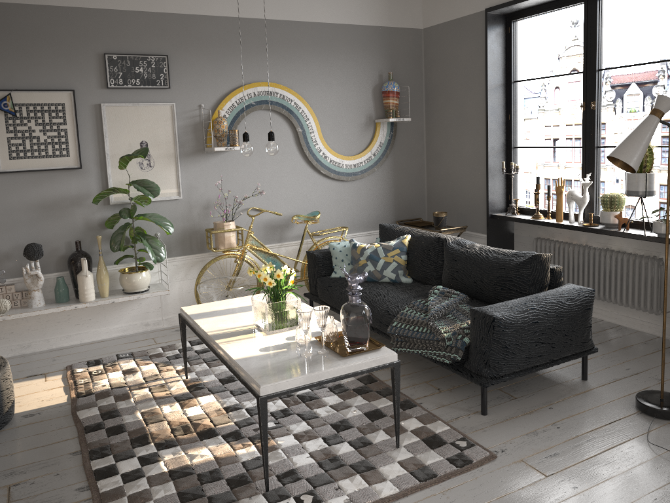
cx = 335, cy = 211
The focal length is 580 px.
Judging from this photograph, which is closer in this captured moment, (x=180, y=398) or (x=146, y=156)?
(x=180, y=398)

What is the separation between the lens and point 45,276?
4481mm

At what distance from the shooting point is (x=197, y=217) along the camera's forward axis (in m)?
5.03

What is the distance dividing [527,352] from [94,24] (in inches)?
154

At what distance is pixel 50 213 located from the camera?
448 cm

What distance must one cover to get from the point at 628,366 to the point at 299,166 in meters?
3.14

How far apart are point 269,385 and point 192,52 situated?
3292 millimetres

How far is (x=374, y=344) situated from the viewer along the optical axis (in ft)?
9.57

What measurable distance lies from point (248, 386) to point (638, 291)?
10.4 feet

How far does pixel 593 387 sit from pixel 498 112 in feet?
8.67

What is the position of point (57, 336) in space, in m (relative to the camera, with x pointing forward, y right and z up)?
(4.58, -2.20, -0.98)

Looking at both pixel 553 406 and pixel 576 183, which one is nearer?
pixel 553 406

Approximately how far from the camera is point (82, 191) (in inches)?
180

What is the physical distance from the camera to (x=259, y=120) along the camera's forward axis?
17.1ft

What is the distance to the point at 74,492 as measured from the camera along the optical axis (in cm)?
264

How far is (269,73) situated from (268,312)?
2768 millimetres

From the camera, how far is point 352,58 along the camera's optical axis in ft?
18.4

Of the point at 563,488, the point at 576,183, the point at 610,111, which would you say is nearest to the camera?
the point at 563,488

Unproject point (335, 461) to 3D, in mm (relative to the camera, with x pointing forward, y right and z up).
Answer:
(2778, 5, -1196)

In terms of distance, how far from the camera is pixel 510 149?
17.4 ft

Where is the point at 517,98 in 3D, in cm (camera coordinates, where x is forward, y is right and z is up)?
(526, 166, 103)

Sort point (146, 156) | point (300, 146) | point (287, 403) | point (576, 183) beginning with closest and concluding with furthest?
point (287, 403), point (146, 156), point (300, 146), point (576, 183)

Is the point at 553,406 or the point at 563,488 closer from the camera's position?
the point at 563,488
